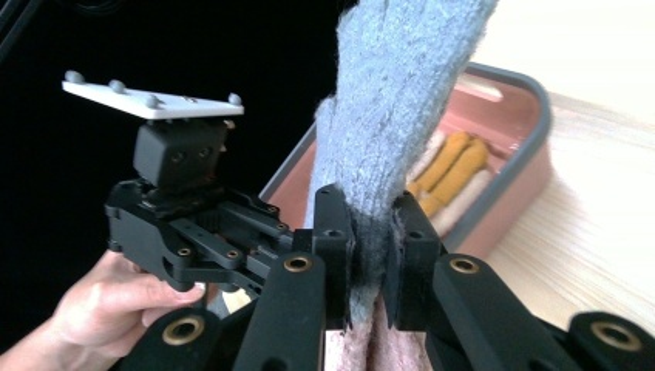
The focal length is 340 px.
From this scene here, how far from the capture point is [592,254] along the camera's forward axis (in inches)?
9.27

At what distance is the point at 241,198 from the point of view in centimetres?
22.4

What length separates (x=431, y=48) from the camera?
0.290 ft

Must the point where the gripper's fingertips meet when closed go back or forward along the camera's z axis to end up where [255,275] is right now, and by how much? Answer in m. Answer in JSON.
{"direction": "forward", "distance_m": 0.048}

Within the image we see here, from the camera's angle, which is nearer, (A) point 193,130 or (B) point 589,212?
(A) point 193,130

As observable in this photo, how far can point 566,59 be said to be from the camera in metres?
0.303

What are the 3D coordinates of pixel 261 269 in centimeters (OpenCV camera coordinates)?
(-3.0, 3.9, 15.7)

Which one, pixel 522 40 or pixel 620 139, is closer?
pixel 620 139

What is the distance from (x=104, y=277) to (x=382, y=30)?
0.208 m

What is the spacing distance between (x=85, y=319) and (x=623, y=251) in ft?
1.137

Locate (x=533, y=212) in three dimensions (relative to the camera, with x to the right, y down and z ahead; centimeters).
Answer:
(16.7, 2.1, 26.9)

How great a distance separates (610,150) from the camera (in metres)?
0.253

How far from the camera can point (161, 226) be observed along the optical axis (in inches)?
6.79

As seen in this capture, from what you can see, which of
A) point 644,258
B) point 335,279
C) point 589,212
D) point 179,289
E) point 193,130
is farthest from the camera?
point 589,212

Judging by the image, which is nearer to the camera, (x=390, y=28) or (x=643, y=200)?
(x=390, y=28)

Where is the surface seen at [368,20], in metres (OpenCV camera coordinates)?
(0.013, -0.052, 0.105)

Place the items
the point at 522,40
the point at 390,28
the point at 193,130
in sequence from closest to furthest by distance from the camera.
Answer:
1. the point at 390,28
2. the point at 193,130
3. the point at 522,40

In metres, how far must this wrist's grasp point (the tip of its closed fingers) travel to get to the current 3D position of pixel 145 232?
0.119

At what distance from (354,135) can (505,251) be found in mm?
231

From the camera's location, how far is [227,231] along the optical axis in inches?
8.31

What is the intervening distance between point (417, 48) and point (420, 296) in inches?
2.53

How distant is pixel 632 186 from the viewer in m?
0.237

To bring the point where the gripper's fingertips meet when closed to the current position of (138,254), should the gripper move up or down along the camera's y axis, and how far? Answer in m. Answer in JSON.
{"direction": "down", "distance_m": 0.028}

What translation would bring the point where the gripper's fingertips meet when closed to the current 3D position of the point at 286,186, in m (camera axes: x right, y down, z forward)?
(-0.052, -0.009, 0.250)

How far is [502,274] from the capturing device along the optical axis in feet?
0.868

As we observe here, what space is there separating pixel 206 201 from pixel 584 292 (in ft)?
0.857

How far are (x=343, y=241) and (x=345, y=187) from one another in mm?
26
